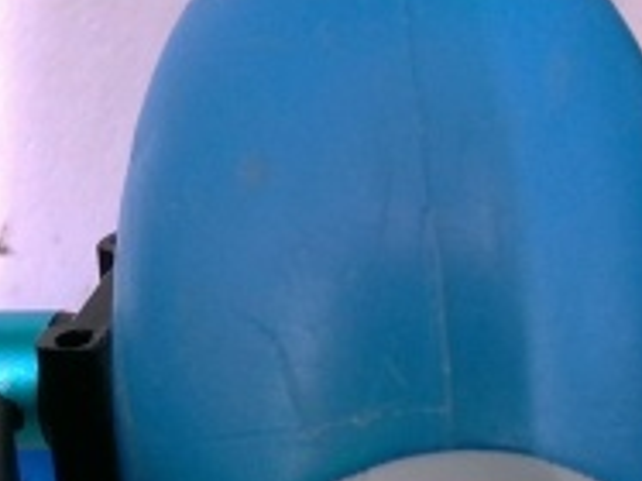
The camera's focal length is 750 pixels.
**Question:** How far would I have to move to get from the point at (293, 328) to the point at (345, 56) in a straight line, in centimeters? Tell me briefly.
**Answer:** ~2.8 cm

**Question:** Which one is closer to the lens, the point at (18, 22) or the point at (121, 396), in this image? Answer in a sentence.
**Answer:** The point at (121, 396) is closer.

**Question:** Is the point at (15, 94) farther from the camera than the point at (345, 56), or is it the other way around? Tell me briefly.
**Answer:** Probably the point at (15, 94).

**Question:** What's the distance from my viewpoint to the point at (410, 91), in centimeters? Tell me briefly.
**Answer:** Maybe 7.3 cm.

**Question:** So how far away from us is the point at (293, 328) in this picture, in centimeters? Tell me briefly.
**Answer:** 6.8 cm, roughly.

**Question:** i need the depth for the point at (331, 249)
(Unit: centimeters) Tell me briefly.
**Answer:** Looks like 6.9 cm.

